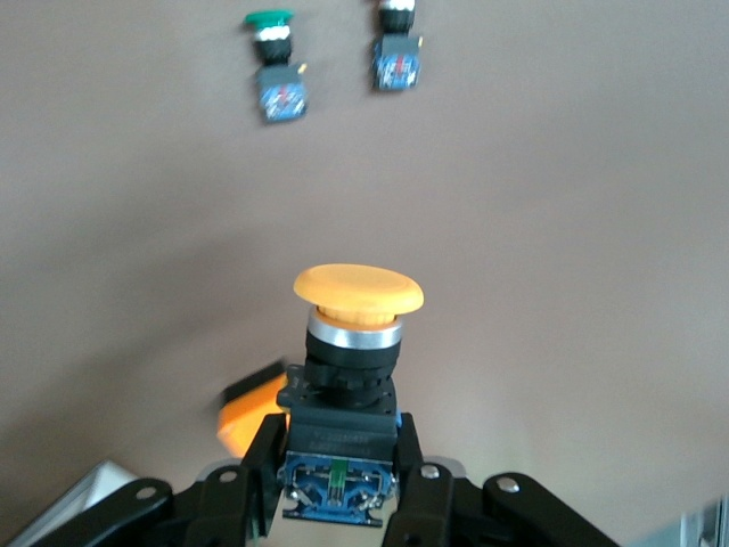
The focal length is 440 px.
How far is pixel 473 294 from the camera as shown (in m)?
0.493

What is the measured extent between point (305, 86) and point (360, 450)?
1.068ft

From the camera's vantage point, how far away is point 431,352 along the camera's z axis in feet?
1.665

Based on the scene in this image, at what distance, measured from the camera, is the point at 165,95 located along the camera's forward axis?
351 mm

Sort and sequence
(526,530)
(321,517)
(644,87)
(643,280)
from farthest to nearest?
(643,280) → (644,87) → (321,517) → (526,530)

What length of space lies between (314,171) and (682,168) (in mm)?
422

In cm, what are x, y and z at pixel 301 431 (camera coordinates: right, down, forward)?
(-2.0, 4.8, 13.6)

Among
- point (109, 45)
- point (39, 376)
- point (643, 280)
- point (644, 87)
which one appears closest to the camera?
point (109, 45)

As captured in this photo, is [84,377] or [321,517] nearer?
[321,517]

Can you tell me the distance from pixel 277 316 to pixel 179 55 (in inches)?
9.58

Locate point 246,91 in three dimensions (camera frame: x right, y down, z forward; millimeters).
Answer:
(-100, -152, 364)

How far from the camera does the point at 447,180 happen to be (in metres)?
0.436

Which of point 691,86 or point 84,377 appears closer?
point 84,377

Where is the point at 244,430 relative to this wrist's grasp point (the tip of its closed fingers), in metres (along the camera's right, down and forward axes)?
(-0.104, 0.084, 0.245)

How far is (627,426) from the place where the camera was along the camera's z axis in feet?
2.107

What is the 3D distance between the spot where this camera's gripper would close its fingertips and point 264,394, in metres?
0.281

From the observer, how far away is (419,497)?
4.13 inches

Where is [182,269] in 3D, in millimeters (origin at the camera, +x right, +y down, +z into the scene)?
(-170, -5, 404)

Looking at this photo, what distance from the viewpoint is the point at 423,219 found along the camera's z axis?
0.445 m

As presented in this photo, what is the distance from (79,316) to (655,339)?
0.681 meters

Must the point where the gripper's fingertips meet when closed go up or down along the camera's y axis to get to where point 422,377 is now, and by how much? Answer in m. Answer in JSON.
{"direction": "down", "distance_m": 0.060}

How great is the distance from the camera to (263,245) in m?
0.415

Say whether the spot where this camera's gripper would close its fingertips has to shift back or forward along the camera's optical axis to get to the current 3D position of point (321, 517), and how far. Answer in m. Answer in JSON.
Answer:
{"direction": "back", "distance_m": 0.026}

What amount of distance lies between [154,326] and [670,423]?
73.1cm

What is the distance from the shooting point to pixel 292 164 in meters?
0.395

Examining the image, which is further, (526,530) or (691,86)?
(691,86)

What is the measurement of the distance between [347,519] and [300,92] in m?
0.314
